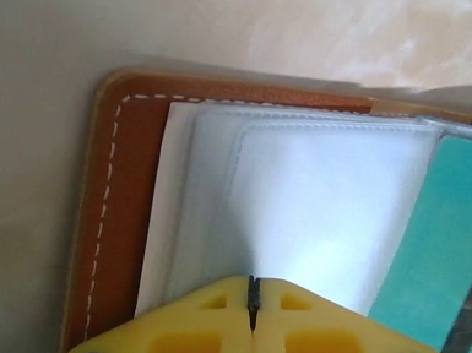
* **fingertip offset to the soft sleeves at x=320, y=197:** right by 1.3 cm, up by 1.8 cm, forward by 1.0 cm
